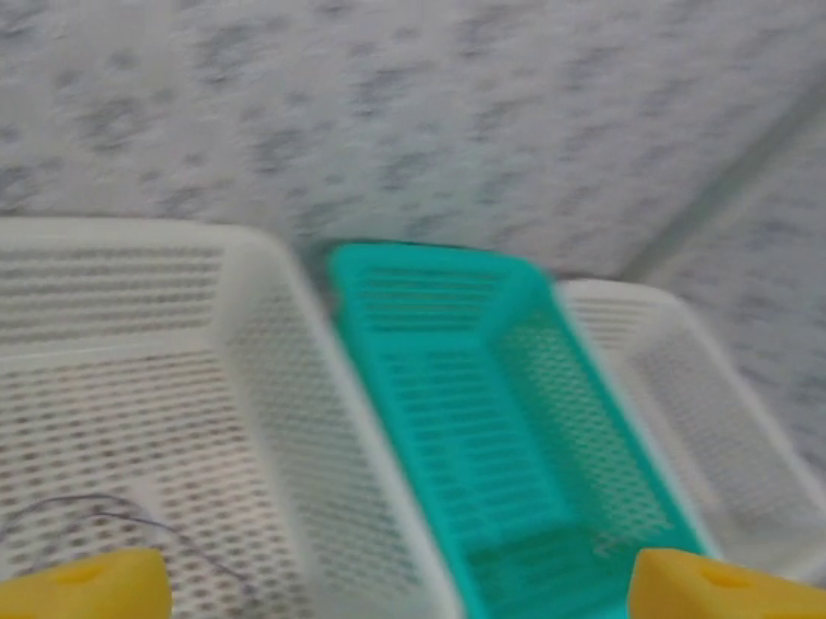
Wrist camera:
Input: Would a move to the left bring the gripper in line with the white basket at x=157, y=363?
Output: Yep.
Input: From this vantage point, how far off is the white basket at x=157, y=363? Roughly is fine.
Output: 478 mm.
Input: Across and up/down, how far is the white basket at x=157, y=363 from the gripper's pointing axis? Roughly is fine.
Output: Left by 194 mm, down by 136 mm.
